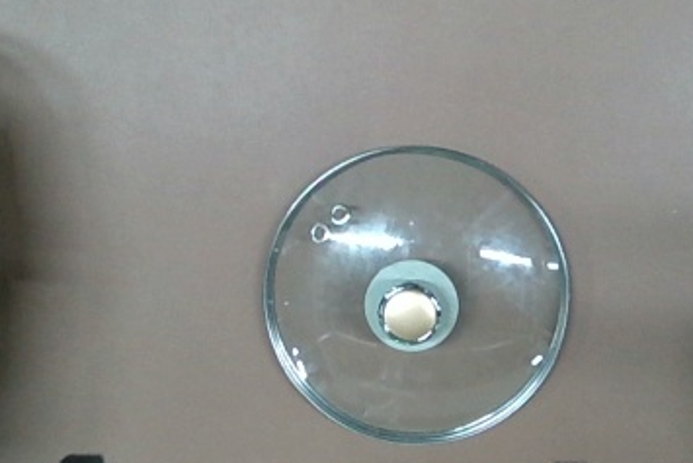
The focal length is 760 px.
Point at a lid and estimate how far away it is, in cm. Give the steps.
Position in the image: (416, 295)
Edge pixels: (266, 275), (566, 312)
Span in pixels = √((566 − 266)² + (312 − 275)²) = 302 px
Actual span ≈ 24.1 cm
Depth = focal length × actual span / span in pixels = 760 × 24.1 / 302 = 60.6 cm
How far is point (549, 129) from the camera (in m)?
0.583
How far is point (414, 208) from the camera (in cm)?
59.7
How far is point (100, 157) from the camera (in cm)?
61.0
